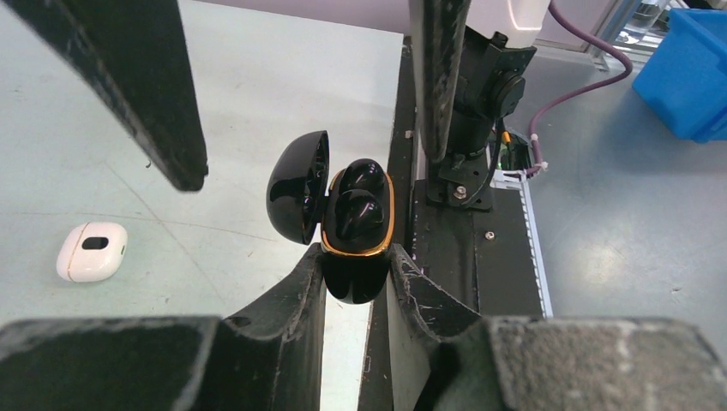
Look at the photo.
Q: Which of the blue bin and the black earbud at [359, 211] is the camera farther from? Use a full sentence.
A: Between the black earbud at [359, 211] and the blue bin, the one that lies farther from the camera is the blue bin.
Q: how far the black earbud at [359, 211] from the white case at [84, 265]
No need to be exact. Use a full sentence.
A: The real-world distance between the black earbud at [359, 211] and the white case at [84, 265] is approximately 29 centimetres.
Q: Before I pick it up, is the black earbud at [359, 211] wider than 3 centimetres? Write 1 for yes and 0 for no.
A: 0
